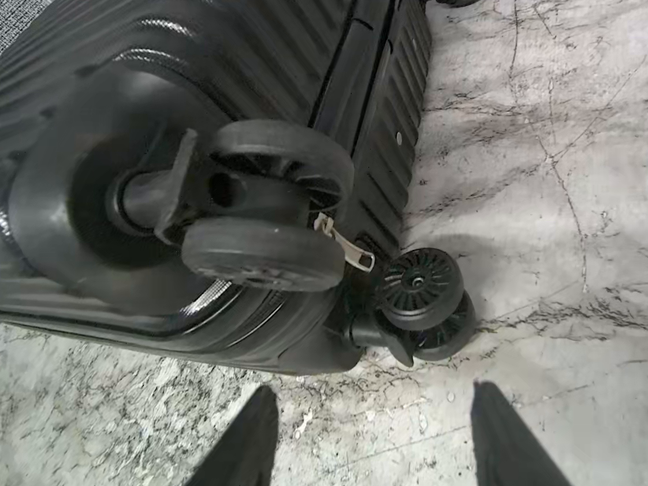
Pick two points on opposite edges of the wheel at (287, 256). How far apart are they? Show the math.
Real size ~ 4.7 cm
Edge pixels: (182, 244), (345, 264)
Size in pixels = sqrt((345 - 182)**2 + (264 - 244)**2) = 164 px
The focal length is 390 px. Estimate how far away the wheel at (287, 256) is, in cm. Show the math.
Depth = focal length * real size / size in pixels = 390 * 4.7 / 164 = 11.2 cm
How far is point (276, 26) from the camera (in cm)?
18.8
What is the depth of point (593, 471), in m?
0.19
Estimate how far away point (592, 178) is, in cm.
26.4
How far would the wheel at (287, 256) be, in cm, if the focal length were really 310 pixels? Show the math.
Depth = focal length * real size / size in pixels = 310 * 4.7 / 164 = 8.9 cm
